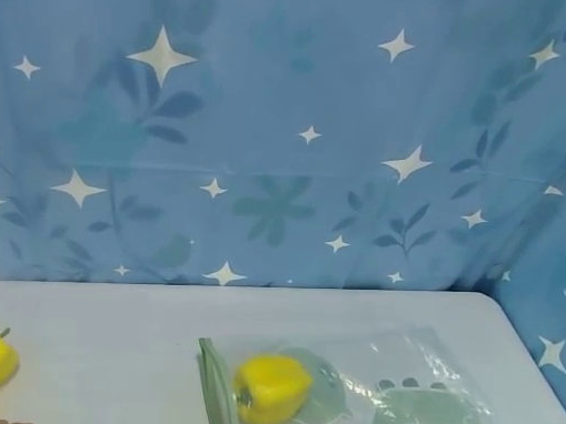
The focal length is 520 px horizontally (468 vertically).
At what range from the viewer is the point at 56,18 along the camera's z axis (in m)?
0.441

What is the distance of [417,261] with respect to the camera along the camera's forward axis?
762 millimetres

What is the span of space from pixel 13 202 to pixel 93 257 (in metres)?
0.136

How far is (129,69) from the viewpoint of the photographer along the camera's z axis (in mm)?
486

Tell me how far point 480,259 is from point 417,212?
0.515ft

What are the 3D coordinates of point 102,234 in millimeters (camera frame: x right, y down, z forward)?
(-233, 33, 650)

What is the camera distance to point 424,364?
26.75 inches

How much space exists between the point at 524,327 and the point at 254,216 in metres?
0.411

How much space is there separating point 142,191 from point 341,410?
36.4 cm

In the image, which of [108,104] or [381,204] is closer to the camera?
[108,104]

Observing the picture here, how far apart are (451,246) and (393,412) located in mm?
260

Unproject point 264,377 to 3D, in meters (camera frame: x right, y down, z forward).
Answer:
(-0.020, 0.200, 0.564)

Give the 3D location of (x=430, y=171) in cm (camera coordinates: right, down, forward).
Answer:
(17.0, -5.2, 64.3)

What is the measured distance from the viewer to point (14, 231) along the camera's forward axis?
63.0 cm

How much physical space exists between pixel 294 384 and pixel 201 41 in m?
0.416

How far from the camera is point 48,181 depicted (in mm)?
575

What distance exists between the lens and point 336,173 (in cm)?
60.9

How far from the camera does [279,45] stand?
491mm

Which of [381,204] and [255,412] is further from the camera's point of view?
[381,204]

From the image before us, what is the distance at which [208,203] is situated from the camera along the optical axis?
2.041ft
